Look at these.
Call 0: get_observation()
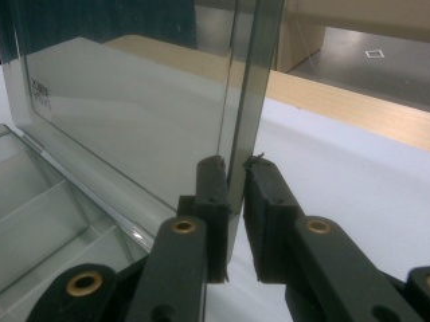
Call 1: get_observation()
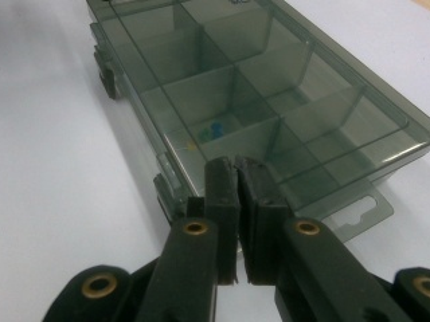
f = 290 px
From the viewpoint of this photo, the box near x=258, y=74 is 19.6 cm away.
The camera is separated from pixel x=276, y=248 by 7.4 cm.
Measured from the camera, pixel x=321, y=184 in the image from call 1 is 13.5 cm away.
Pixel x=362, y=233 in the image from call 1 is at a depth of 16.7 cm.
